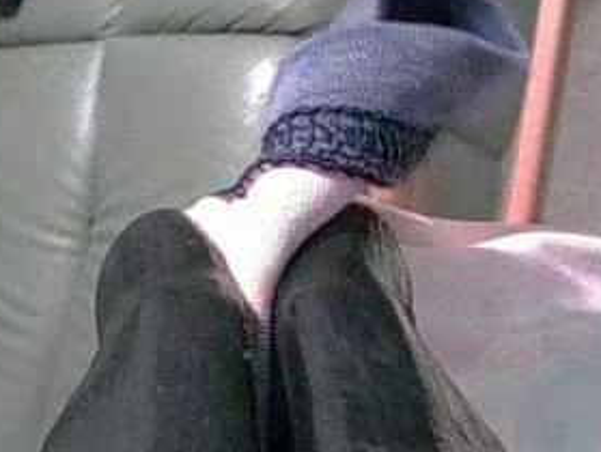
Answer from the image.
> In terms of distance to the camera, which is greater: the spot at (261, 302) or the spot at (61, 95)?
spot at (61, 95)
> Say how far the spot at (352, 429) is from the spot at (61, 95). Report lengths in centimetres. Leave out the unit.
73.1
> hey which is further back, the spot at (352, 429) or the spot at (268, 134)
spot at (268, 134)
